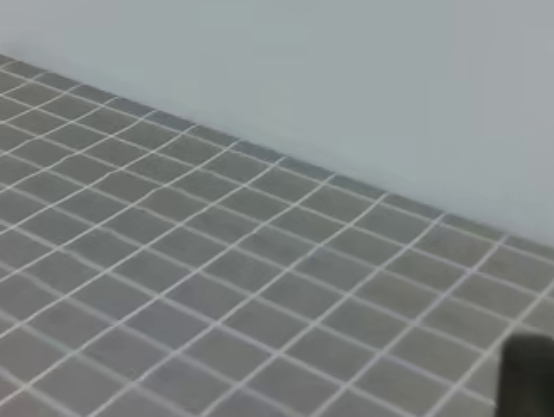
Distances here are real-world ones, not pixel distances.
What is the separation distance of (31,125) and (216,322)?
1.050ft

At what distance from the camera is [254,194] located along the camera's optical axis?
2.557 ft

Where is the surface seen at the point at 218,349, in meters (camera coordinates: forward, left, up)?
(0.615, 0.035, -0.084)

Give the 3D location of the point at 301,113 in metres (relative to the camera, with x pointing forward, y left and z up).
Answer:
(0.815, -0.019, 0.075)

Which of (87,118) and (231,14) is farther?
(87,118)

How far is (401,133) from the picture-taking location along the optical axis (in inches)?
30.23

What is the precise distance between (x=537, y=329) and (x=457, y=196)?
0.14m

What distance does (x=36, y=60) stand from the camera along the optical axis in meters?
0.98

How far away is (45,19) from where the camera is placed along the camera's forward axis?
3.122ft

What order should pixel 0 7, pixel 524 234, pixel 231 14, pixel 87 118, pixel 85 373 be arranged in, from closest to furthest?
pixel 85 373 → pixel 524 234 → pixel 231 14 → pixel 87 118 → pixel 0 7

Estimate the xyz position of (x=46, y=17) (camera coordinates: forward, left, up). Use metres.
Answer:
(0.949, 0.215, 0.178)

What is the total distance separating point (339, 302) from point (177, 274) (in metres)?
0.11

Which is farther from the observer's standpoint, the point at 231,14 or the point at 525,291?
the point at 231,14

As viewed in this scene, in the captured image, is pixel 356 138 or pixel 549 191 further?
pixel 356 138

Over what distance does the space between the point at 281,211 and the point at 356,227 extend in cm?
5.6

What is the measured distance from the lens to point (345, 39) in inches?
29.93

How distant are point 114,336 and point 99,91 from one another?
37.2 centimetres

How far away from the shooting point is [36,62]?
98.3 cm

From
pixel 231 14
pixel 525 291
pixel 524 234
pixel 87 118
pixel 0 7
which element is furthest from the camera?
pixel 0 7

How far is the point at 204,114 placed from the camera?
877mm

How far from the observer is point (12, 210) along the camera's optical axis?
2.450 ft

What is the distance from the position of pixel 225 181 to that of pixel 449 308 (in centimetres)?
21.4

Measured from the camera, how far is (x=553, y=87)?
2.243 feet
